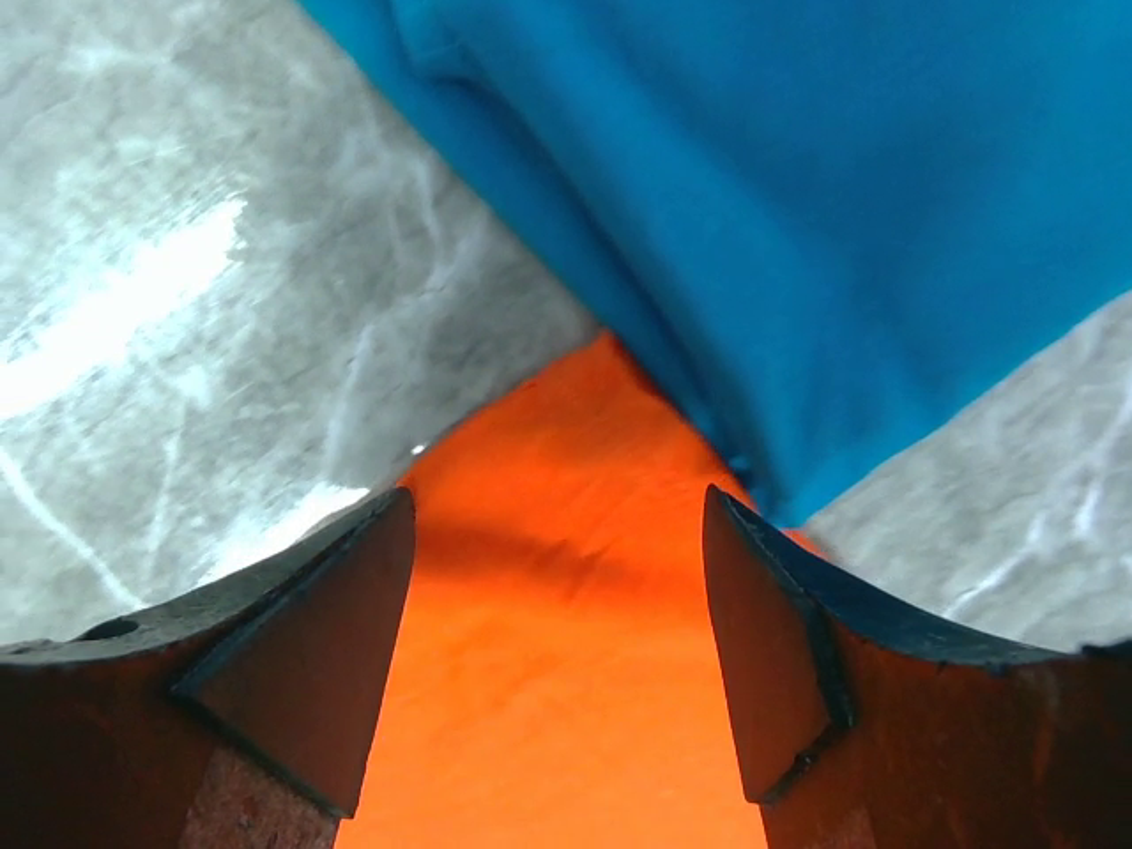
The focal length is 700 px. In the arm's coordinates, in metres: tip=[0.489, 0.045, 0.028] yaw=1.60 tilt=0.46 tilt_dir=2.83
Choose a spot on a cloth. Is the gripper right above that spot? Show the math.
Cloth: pixel (832, 211)
Where the gripper would land: (550, 484)
Error right in the picture ≈ 0.049 m
Error up in the picture ≈ 0.062 m
Picture right, in the arm's axes = (cos(yaw), sin(yaw)) = (cos(1.60), sin(1.60)) = (-0.029, 1.000)
Picture up, in the arm's axes = (-sin(yaw), cos(yaw)) = (-1.000, -0.029)
Move = error right · picture right + error up · picture up = 0.049 · (-0.029, 1.000) + 0.062 · (-1.000, -0.029) = (-0.063, 0.047) m
New position = tip + move = (0.489, 0.045) + (-0.063, 0.047) = (0.426, 0.092) m
Distance to move = √((-0.063)² + 0.047²) = 0.079 m
Lined up (within 0.02 m)? 0.079 ≥ 0.02, so no
